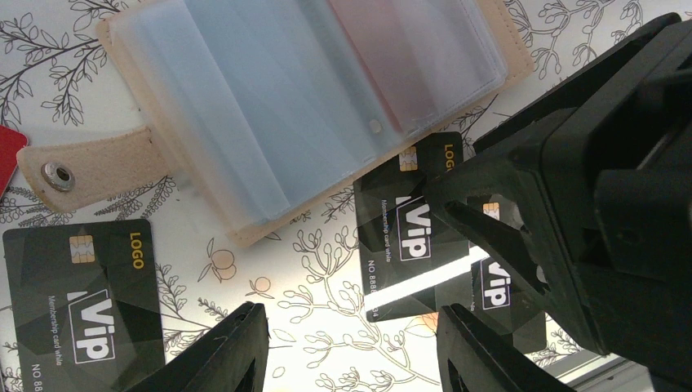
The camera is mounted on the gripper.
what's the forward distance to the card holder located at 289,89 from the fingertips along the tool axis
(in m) 0.076
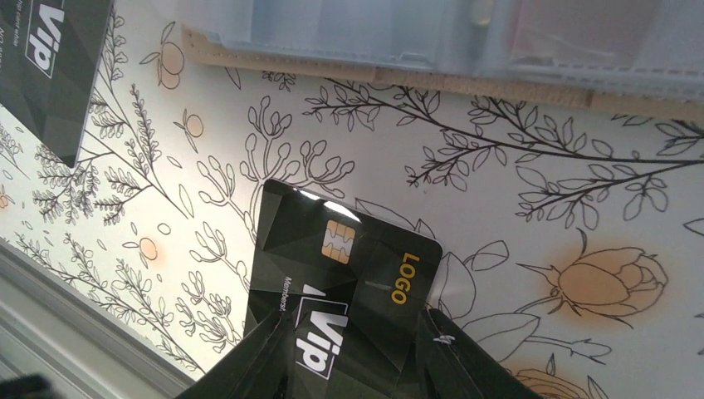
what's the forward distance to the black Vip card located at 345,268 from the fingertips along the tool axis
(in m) 0.012
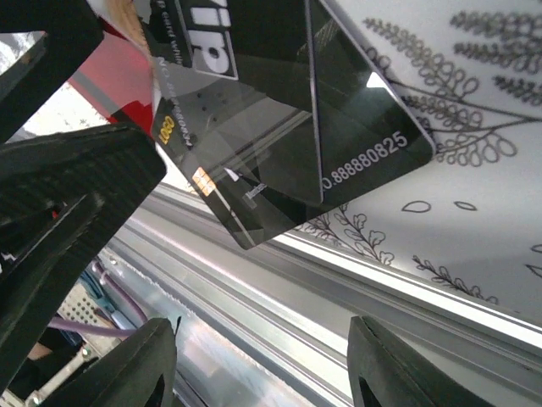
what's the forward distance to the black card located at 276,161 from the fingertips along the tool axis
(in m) 0.012
